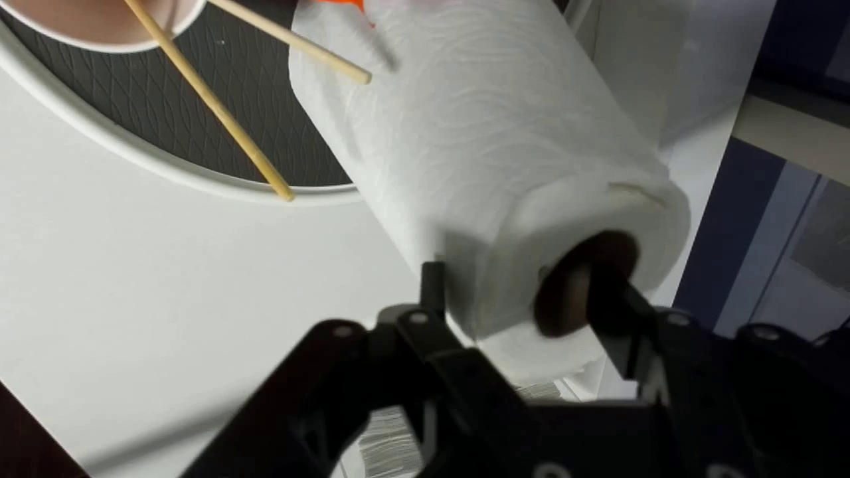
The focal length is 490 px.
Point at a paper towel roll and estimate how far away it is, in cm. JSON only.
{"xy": [494, 153], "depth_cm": 14.6}
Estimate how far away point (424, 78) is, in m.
0.170
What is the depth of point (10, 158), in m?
0.330
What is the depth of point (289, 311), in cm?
49.8
